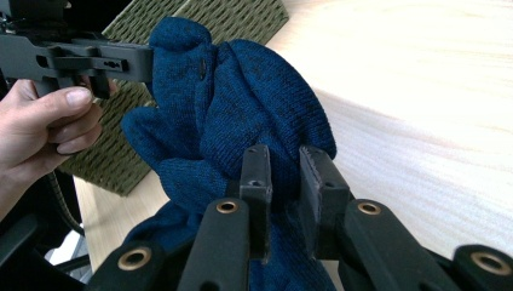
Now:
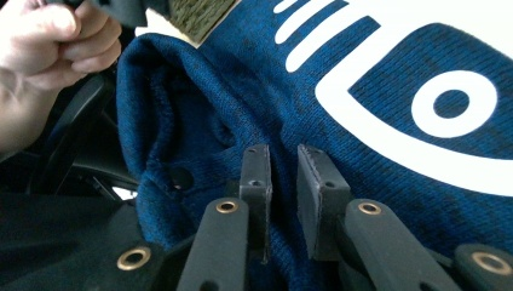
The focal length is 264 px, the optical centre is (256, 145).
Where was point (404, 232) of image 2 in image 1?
on the gripper
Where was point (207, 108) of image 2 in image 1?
hidden
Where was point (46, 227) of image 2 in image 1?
out of view
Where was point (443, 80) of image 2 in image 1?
hidden
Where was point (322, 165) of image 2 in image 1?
on the gripper
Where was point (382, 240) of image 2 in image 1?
on the gripper
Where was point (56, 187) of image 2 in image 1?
out of view
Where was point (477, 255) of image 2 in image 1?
on the gripper
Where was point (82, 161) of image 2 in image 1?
out of view
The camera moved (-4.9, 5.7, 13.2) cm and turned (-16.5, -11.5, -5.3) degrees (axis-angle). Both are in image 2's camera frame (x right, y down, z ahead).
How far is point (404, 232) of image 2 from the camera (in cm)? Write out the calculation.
In image 1: it moves with the camera, so can't triangulate
Depth ≈ 6.0 cm
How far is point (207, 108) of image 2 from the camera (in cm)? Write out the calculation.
In image 1: hidden, so can't triangulate
Depth ≈ 18.8 cm
